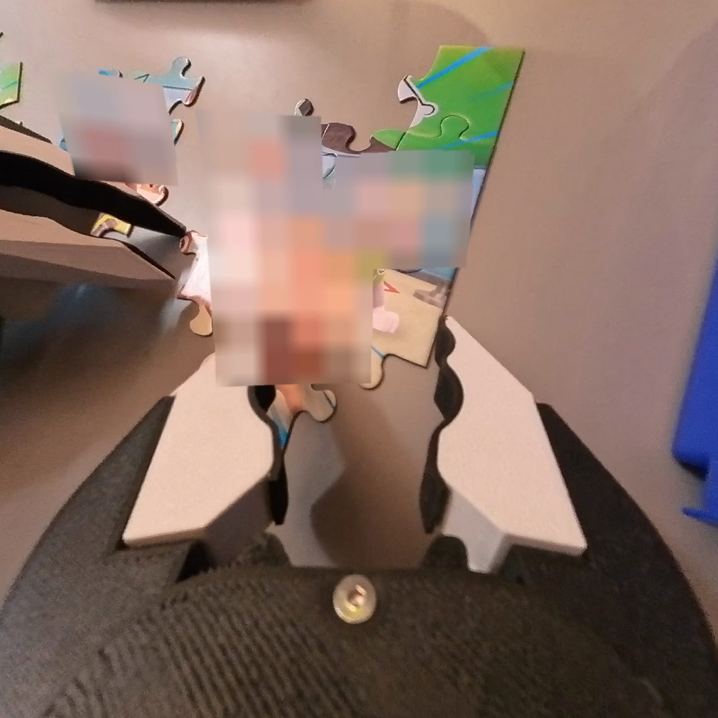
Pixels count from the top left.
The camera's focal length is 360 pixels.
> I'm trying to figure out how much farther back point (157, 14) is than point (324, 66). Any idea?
0.044 m
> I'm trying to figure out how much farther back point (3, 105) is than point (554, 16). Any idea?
0.078 m
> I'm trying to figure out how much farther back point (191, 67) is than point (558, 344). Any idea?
0.086 m
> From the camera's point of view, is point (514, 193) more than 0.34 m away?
nope
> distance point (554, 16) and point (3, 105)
0.372 m
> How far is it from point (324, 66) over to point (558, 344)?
0.203 m
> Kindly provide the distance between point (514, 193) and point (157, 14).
0.289 m
